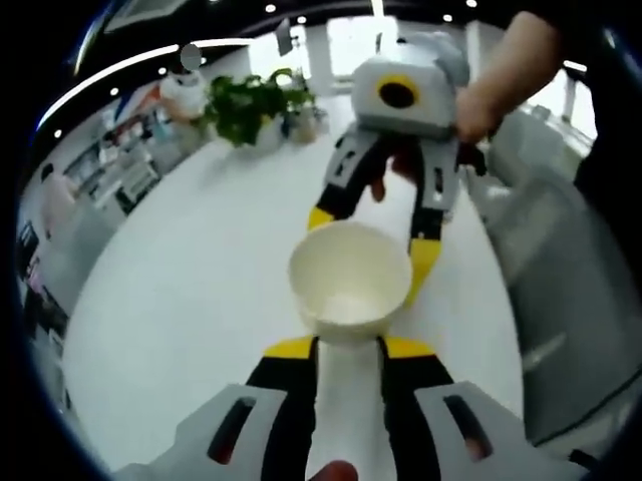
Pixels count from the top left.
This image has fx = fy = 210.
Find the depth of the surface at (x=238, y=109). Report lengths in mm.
456 millimeters
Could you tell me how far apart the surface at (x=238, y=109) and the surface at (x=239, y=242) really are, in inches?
16.1 inches
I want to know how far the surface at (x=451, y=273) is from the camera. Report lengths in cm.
26.2 centimeters
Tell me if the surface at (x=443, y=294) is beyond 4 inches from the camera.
Yes
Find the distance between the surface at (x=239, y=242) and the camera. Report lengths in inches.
13.6 inches
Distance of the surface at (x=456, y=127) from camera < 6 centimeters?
No
